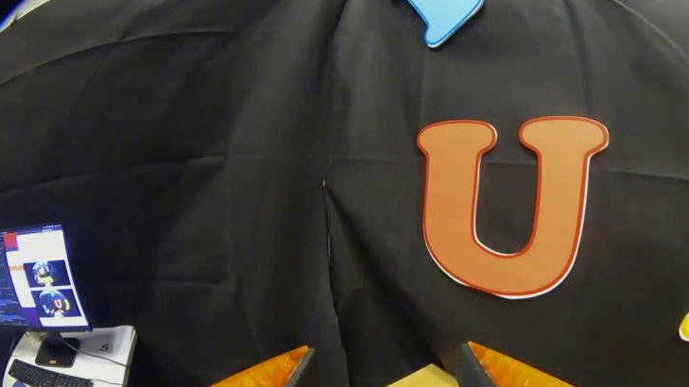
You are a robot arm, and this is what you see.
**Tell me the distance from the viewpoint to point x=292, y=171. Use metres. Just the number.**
0.720

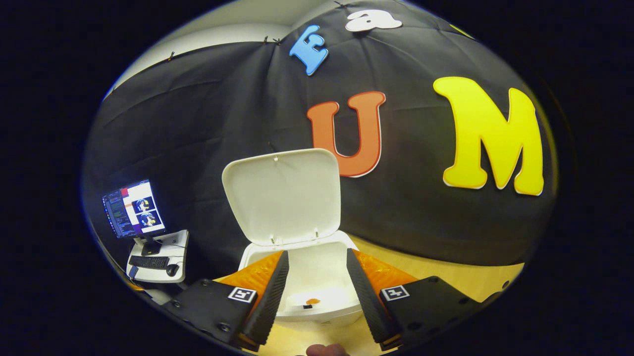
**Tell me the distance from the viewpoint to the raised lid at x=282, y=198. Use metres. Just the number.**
0.257

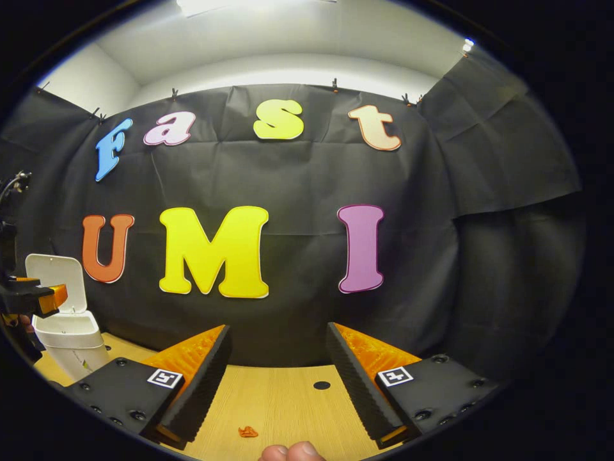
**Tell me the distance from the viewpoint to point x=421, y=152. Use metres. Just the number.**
0.775

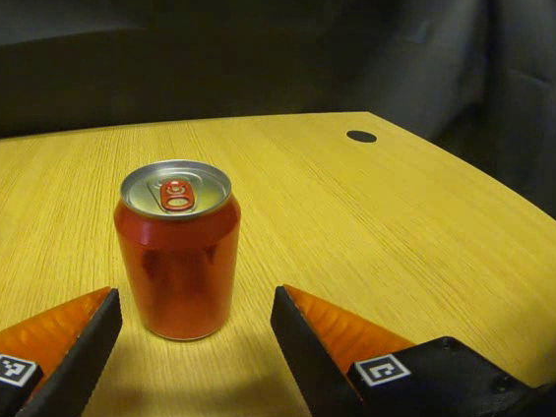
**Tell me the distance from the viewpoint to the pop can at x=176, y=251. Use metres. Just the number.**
0.123

